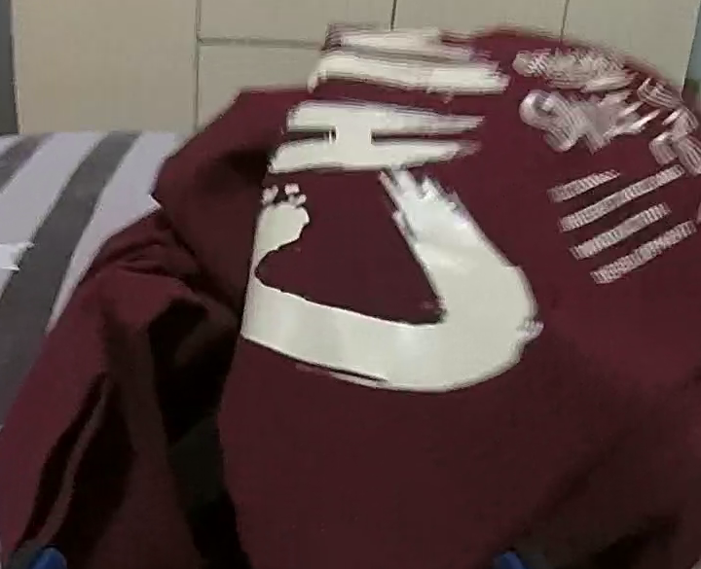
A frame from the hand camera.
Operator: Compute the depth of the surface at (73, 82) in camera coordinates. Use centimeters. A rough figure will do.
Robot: 113 cm
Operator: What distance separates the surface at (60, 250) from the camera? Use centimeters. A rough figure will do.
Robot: 39 cm
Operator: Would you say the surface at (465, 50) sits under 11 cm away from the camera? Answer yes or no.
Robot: No
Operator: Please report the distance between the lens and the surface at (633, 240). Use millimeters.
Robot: 161 mm
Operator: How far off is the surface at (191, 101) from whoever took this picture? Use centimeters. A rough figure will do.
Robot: 121 cm
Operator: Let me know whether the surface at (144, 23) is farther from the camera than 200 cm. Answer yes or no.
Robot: No
